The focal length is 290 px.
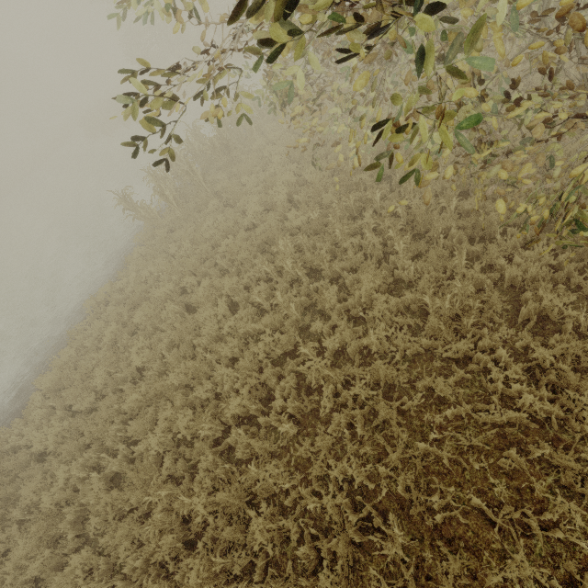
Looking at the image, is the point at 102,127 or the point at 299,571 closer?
the point at 299,571

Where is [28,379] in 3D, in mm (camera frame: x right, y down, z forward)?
(-9417, 3052, 10445)

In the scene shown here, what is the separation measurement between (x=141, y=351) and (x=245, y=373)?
3617 mm

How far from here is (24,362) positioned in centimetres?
1139

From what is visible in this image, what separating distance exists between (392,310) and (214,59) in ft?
15.3

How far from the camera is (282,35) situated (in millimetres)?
1774

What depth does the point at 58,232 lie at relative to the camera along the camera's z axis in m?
19.7

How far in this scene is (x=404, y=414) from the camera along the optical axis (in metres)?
4.81

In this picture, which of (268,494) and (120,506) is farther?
(120,506)

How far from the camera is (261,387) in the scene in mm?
5902

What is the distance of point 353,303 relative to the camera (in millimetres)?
6156

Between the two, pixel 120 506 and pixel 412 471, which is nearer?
pixel 412 471

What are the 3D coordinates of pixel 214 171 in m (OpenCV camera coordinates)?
(-3.56, -5.50, 13.19)

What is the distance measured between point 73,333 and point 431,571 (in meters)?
11.5

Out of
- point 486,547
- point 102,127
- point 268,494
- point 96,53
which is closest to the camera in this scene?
point 486,547

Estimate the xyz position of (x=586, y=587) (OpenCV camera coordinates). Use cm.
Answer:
(303, 304, 305)

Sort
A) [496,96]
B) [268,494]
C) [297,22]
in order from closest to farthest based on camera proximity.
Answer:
[496,96] → [268,494] → [297,22]

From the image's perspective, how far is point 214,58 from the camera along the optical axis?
2.90 metres

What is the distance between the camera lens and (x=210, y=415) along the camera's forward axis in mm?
5895
